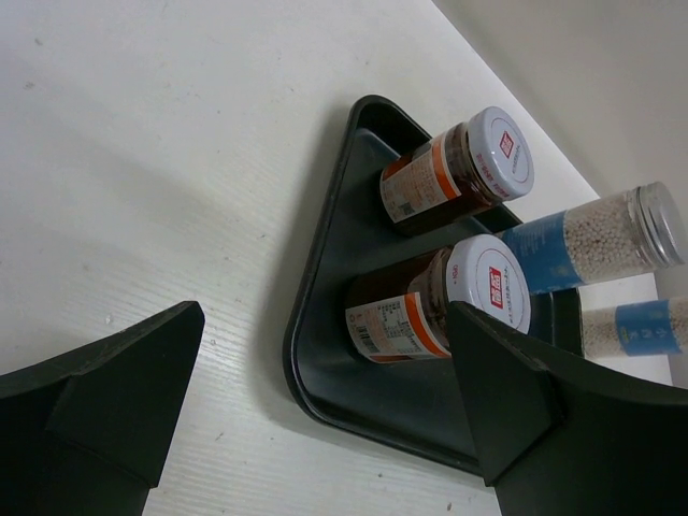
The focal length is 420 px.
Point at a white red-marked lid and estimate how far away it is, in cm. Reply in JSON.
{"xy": [498, 145], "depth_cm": 25.6}
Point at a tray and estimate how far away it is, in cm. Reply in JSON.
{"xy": [404, 405], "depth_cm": 28.4}
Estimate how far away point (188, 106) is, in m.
0.236
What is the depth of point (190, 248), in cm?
21.6
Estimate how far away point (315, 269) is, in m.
0.235
